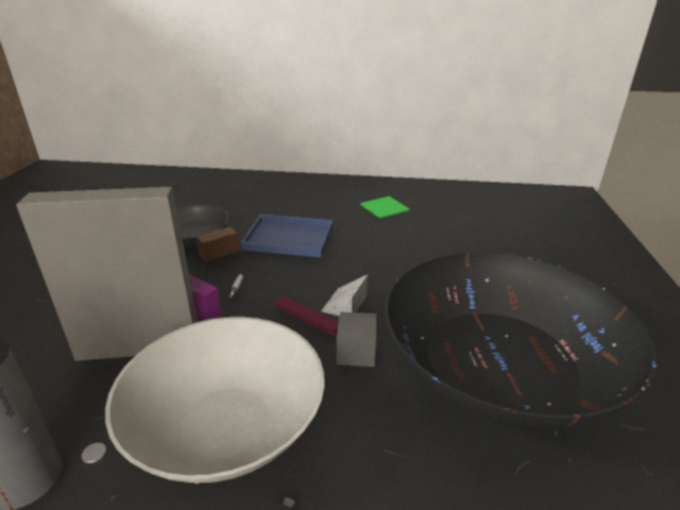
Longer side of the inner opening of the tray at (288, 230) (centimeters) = 11.3
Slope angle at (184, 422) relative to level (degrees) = 3
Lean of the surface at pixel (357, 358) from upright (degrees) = 0
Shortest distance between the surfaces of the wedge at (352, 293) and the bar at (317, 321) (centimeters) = 1.2
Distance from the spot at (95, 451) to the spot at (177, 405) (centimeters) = 7.4
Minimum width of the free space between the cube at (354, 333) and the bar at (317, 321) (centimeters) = 0.8
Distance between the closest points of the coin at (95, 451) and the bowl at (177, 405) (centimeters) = 3.5
